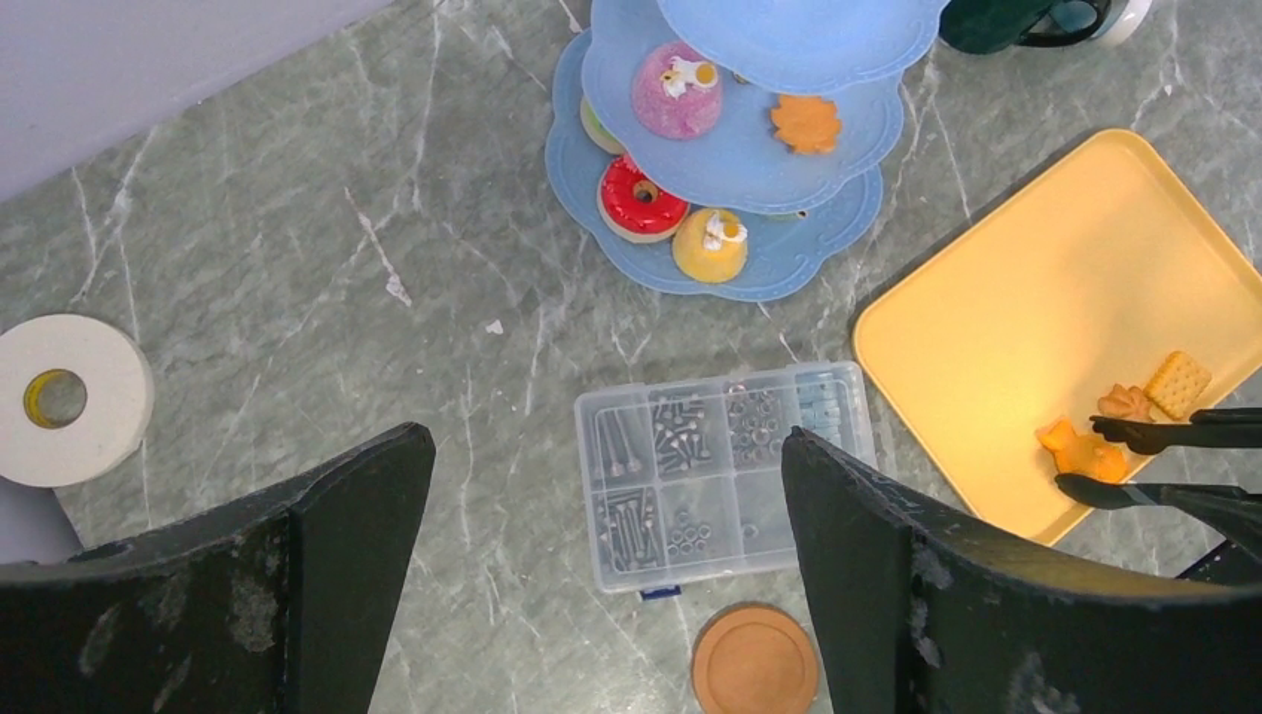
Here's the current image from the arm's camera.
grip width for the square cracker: 38 mm.
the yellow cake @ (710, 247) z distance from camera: 454 mm.
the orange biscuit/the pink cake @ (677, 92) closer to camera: The pink cake.
